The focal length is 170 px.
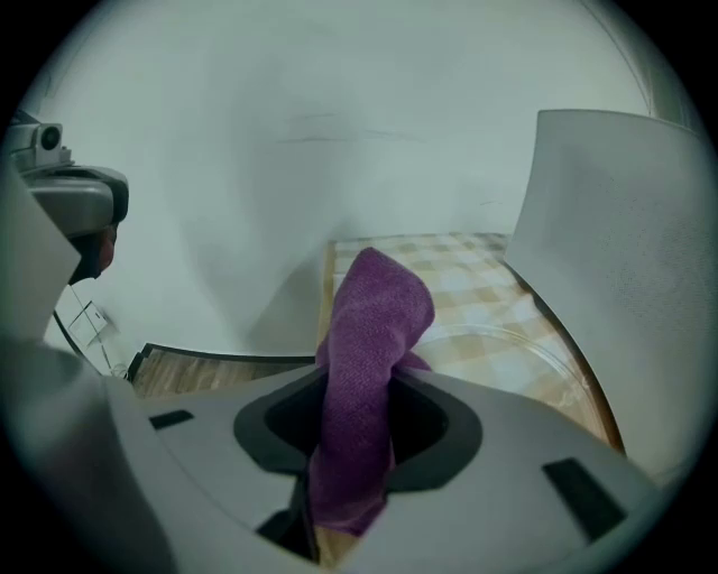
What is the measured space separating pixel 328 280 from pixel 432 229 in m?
0.376

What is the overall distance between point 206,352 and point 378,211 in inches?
51.30

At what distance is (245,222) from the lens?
1.358 ft

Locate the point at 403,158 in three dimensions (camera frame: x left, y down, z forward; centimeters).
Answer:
(-10.7, -30.6, 34.7)

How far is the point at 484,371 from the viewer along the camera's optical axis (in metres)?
0.123

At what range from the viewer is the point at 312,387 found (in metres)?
0.075

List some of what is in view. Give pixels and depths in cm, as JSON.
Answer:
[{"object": "cloth", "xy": [364, 348], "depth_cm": 8.7}]

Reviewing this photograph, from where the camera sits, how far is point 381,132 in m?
0.310

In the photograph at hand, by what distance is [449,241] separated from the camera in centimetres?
33.0

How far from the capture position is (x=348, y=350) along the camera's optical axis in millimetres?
87

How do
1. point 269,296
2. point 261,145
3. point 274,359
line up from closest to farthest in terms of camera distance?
point 261,145, point 269,296, point 274,359

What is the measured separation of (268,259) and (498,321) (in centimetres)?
56.9

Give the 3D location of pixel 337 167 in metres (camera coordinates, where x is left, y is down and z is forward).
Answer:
(0.052, -0.281, 0.355)

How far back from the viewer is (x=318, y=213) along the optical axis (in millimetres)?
421

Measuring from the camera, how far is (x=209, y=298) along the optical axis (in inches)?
22.77

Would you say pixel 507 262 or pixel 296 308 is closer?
pixel 507 262

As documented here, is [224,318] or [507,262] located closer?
[507,262]

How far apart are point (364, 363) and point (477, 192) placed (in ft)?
1.819
